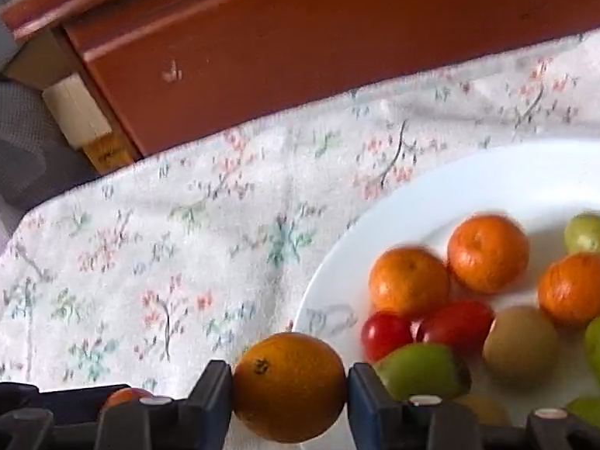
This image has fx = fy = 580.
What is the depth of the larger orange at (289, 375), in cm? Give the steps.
Actual span ≈ 2.8 cm
Opposite edges: (289, 332), (289, 444)
Span in pixels = 444 - 332 = 112 px
Distance = focal length · actual span / span in pixels = 580 · 2.8 / 112 = 14.5 cm
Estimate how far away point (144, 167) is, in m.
0.431
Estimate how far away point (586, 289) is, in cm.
18.1
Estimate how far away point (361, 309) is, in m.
0.245
